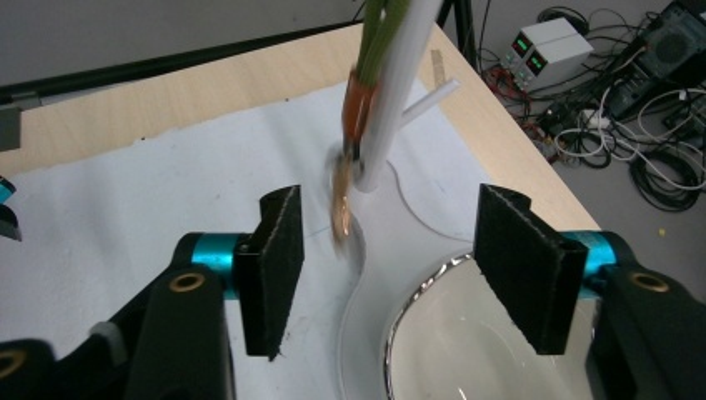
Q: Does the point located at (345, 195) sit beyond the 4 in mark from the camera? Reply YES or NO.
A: YES.
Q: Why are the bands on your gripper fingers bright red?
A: They aren't red; they're bright blue.
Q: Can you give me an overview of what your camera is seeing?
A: My two black gripper fingers are open above a light wooden table partly covered with white sheets. Between them are a white post, a pale bowl with a shiny rim, and something green and orange-brown hanging by the post. On the floor beyond the table there are tangled cables and electronic equipment.
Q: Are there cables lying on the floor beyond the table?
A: Yes, there are black and white cables tangled on the floor.
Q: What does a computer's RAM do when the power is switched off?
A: It loses its stored data.
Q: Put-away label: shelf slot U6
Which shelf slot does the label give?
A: Slot U6
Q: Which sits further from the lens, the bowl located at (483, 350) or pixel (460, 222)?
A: Pixel (460, 222).
